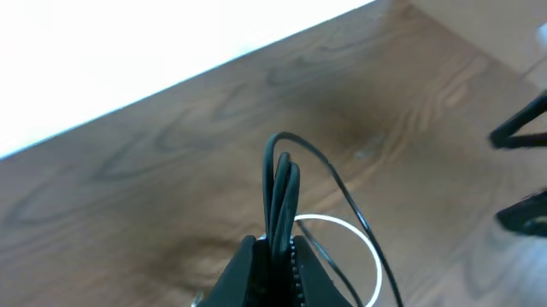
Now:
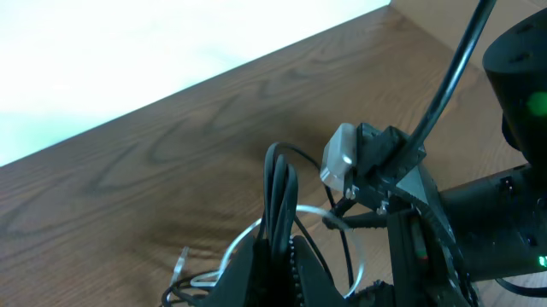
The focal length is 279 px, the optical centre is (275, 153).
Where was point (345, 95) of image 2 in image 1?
[355, 82]
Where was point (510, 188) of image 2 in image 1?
moved
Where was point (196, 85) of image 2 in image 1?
[203, 73]
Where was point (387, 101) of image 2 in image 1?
[397, 88]
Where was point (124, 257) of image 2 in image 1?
[135, 245]
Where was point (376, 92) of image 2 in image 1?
[386, 79]
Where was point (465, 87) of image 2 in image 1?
[475, 73]
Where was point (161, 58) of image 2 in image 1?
[169, 43]
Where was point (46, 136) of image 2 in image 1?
[53, 124]
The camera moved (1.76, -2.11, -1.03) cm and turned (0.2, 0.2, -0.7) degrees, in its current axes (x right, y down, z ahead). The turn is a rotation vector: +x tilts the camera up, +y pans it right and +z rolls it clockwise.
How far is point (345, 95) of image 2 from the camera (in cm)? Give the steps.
In image 1: (355, 82)
Lens distortion: small
Corrected for the turn = (355, 82) rotated by (-0.2, -0.2, 0.7) degrees = (355, 84)
Disparity in y = 84 − 95 = -11 px
Pixels from centre = 84 − 153 = -69 px
Depth = (focal length × move down − pixels from centre × move ahead) / disparity = (279 × (-2.11) − (-69) × (-1.03)) / (-11) = (-588.69 − 71.07) / (-11) = -659.76 / (-11) = 60.0 cm
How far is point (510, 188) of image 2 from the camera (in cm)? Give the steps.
In image 1: it moved, so can't triangulate
Estimated depth ≈ 15.6 cm
